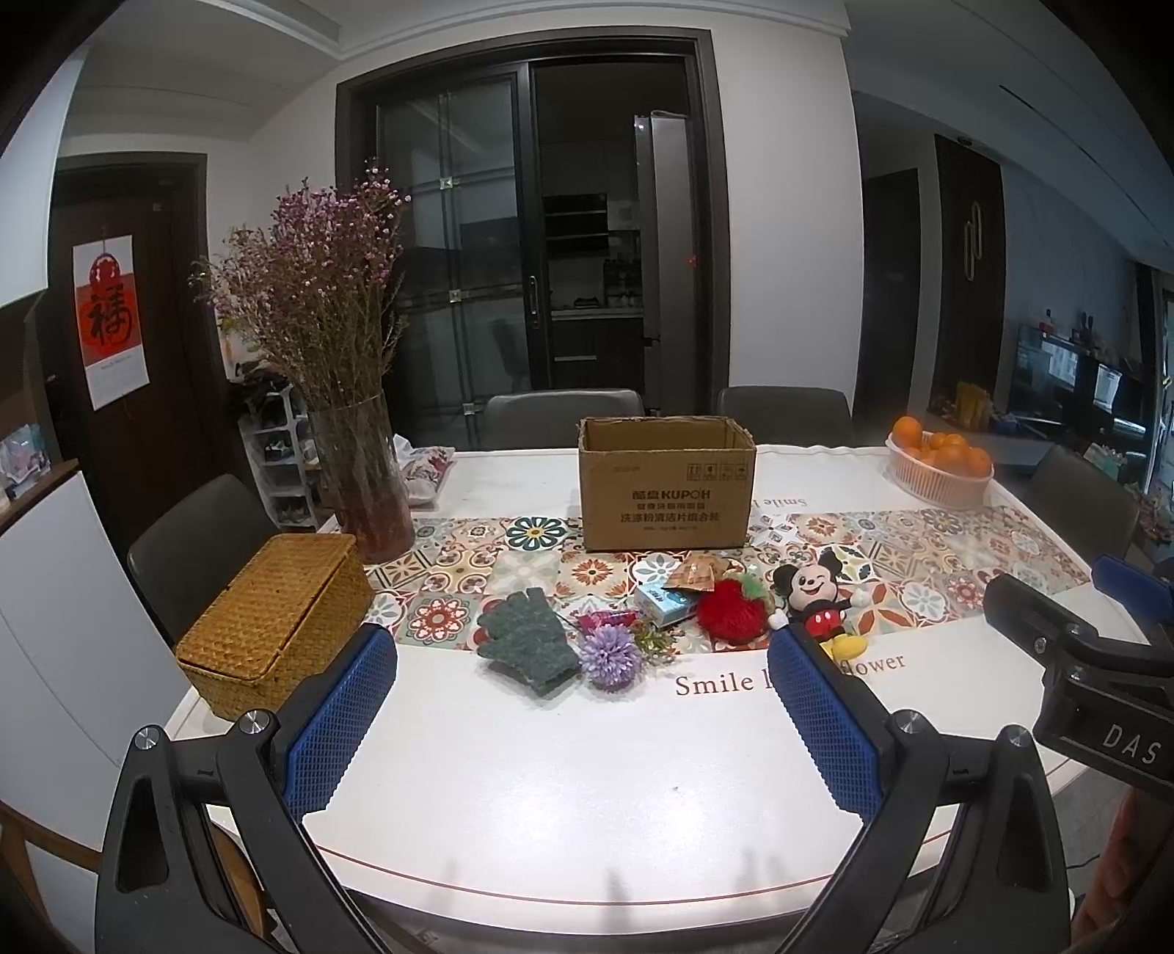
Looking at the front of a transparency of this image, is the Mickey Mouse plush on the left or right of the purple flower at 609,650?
right
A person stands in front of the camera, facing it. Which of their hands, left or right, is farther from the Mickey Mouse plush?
right
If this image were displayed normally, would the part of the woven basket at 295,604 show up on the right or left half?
left
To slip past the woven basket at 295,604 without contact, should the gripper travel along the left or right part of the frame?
right
